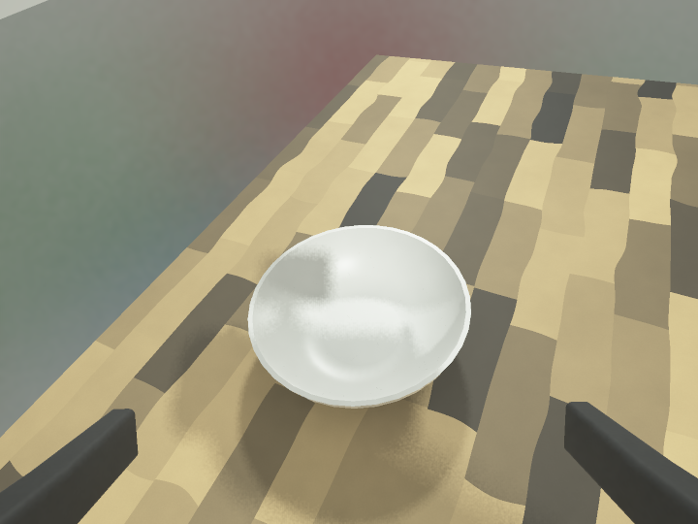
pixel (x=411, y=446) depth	9.9 in
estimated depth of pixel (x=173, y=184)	68.4 in
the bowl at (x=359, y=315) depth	12.4 in
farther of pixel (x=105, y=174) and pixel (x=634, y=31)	pixel (x=634, y=31)
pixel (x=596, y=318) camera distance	11.7 in
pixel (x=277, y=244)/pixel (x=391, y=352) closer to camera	pixel (x=391, y=352)
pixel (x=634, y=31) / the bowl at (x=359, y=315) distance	108.0 in
